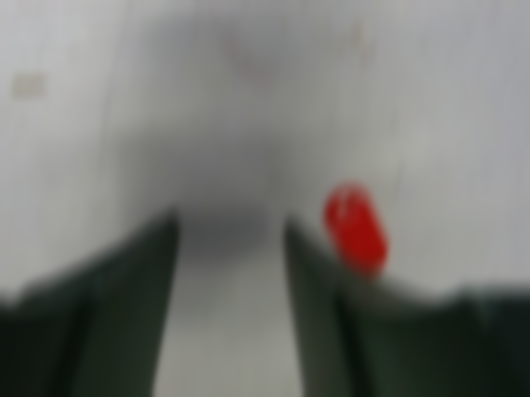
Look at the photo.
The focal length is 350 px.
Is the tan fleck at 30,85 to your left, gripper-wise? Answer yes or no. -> yes
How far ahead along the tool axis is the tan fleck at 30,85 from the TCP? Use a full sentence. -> The axial distance from the jaws to the tan fleck at 30,85 is 0.027 m.
